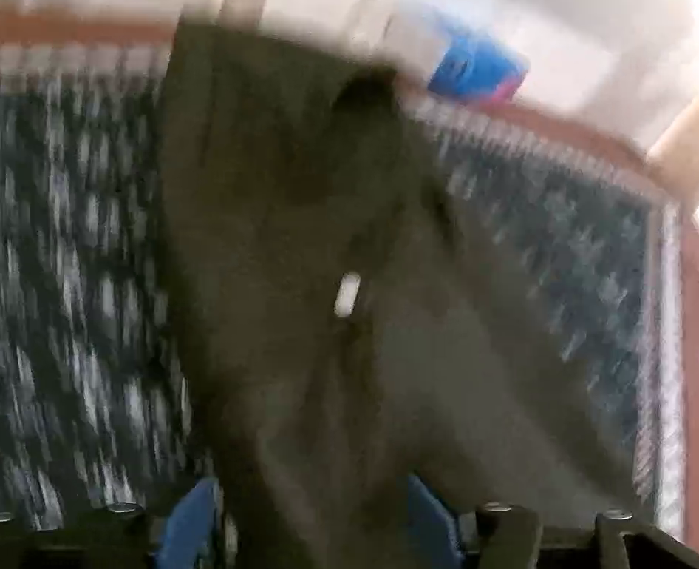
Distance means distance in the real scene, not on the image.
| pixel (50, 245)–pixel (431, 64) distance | 39.9 centimetres |
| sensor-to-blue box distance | 50.6 centimetres |
